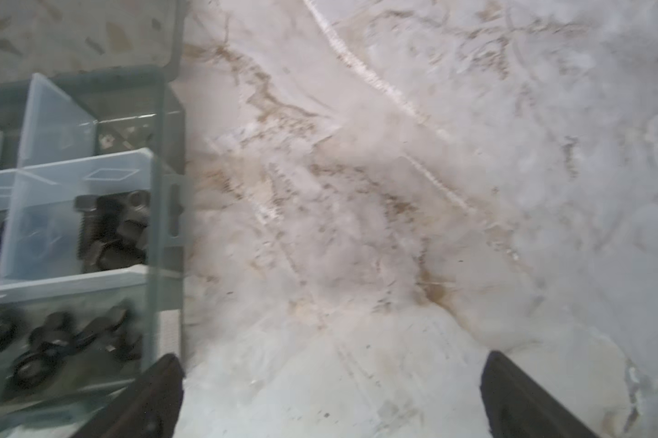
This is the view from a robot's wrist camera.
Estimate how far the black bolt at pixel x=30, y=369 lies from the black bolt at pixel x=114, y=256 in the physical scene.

about 7.9 cm

